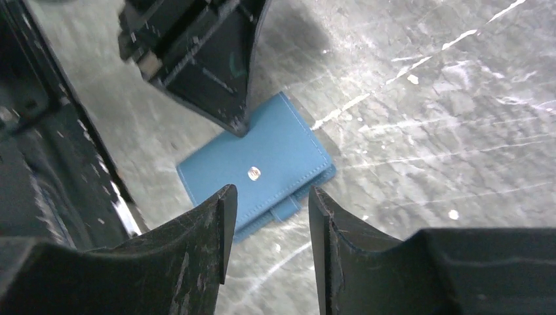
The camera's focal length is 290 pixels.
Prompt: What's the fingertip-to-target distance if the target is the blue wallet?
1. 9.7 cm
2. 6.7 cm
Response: 2

